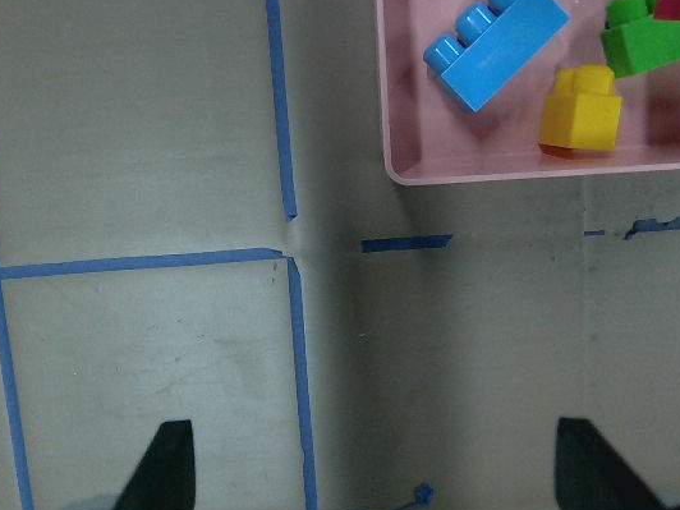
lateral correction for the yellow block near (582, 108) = Right
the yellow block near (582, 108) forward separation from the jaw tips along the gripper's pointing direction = 26.0 centimetres
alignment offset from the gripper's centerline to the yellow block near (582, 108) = Right by 15.7 centimetres / up by 10.1 centimetres
